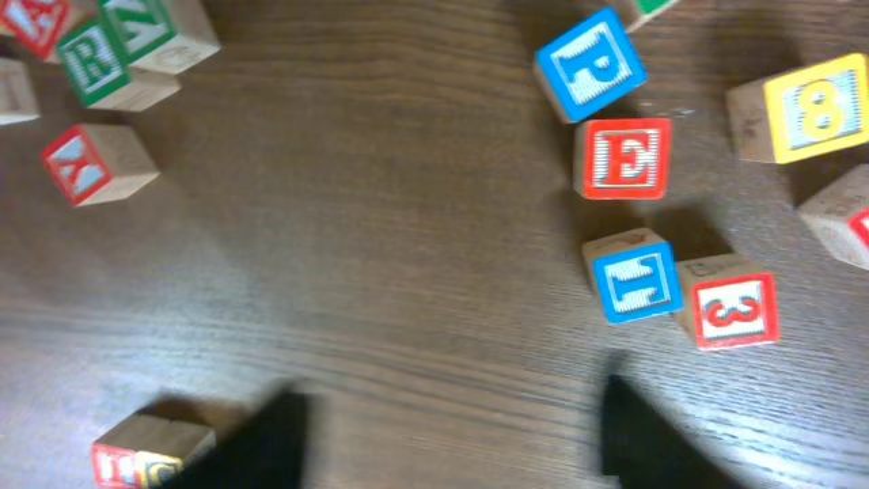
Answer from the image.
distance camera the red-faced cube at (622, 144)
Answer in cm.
I'd estimate 16.7 centimeters.
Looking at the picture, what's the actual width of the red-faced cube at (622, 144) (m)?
My estimate is 0.033 meters.
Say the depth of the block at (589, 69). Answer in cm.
Around 16.2 centimeters.
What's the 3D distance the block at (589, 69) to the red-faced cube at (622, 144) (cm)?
Around 3.1 centimeters, point to point.
